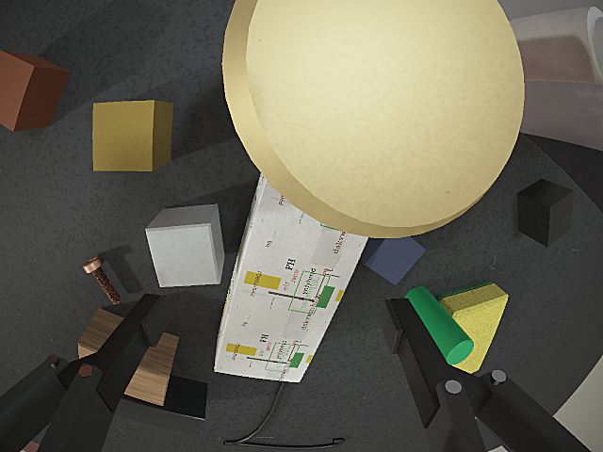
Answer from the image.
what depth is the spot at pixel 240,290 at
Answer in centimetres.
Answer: 15.0 cm
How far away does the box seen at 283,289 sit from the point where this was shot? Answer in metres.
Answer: 0.153 m
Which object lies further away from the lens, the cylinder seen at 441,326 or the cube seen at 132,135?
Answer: the cylinder
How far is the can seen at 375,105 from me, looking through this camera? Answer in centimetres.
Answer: 4.3 cm
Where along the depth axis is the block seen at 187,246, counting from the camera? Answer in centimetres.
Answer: 13.8 cm
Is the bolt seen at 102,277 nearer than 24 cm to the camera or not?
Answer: yes
